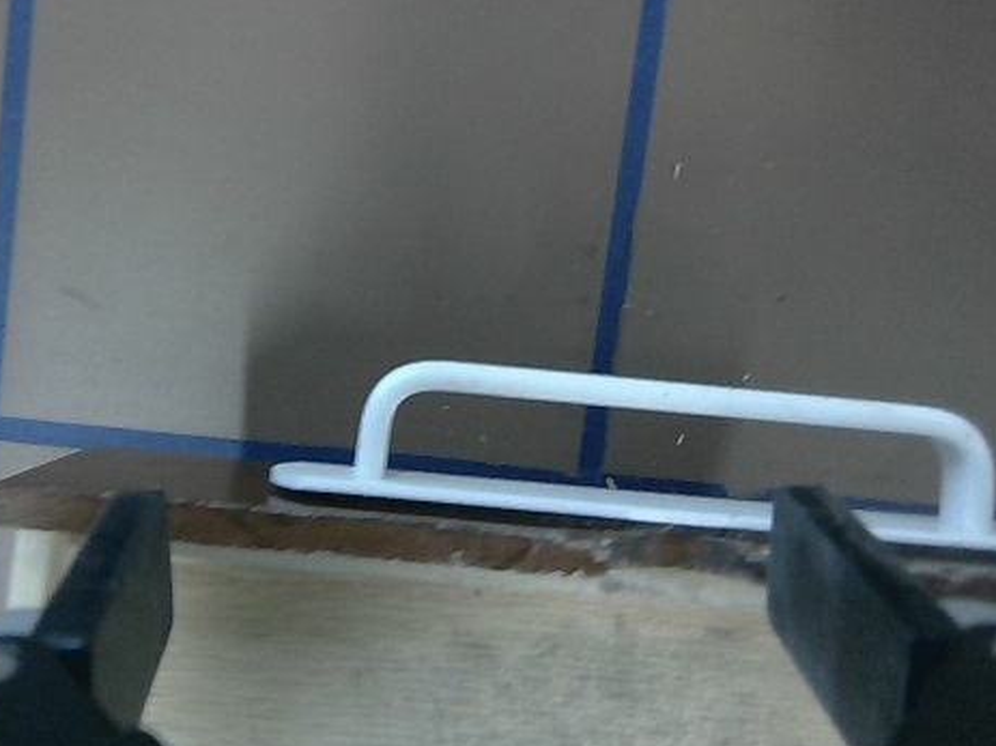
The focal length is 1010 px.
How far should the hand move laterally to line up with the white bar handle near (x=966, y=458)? 13.5 cm right
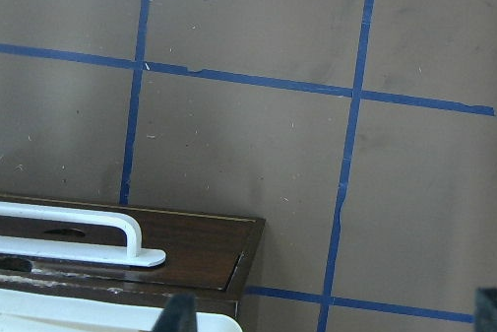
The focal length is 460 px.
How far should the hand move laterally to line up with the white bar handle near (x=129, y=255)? 14.3 cm left
